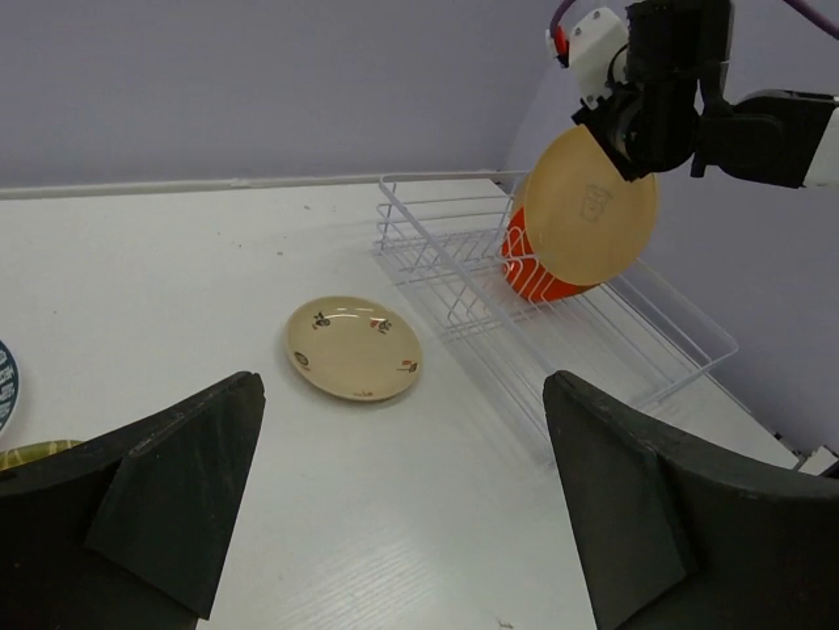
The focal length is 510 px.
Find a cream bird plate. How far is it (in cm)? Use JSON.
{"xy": [354, 348], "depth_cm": 56.6}
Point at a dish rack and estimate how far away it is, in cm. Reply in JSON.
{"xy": [631, 335], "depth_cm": 77.4}
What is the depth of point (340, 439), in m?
0.477
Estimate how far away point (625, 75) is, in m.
0.399
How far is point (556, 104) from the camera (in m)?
0.945
